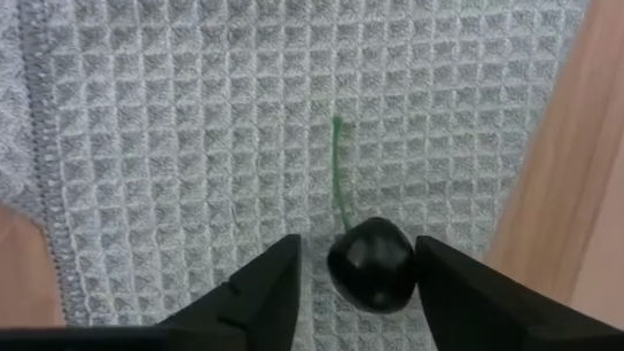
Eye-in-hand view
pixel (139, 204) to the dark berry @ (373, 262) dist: 3 inches
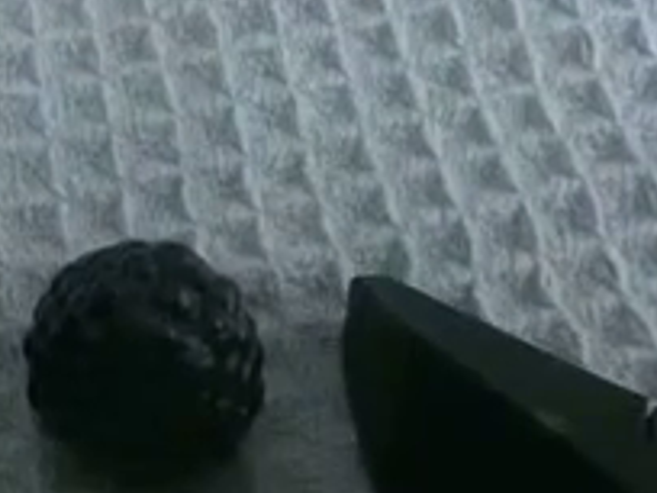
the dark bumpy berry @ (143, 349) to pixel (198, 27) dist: 2 inches
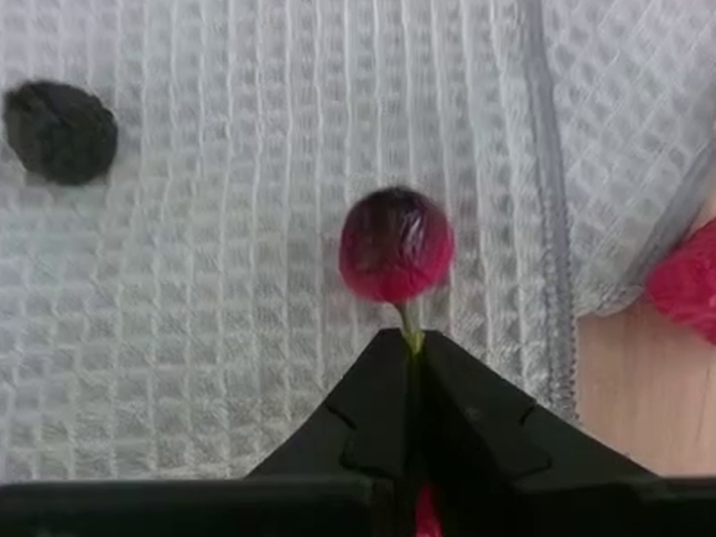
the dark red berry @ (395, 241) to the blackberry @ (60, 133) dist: 3 inches
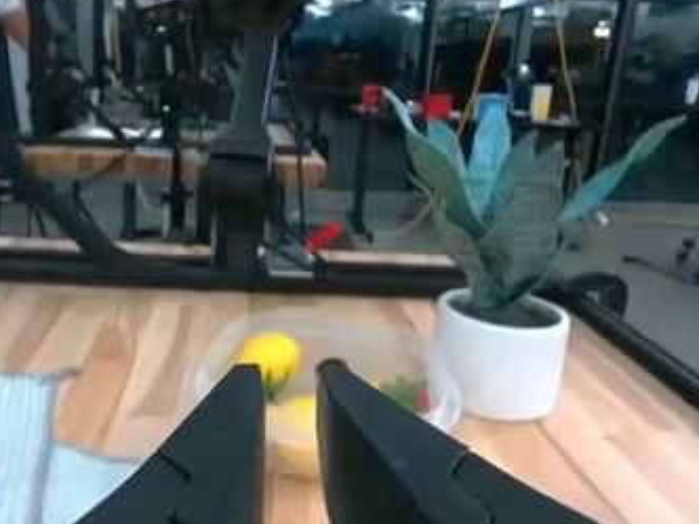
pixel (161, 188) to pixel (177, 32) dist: 52 inches
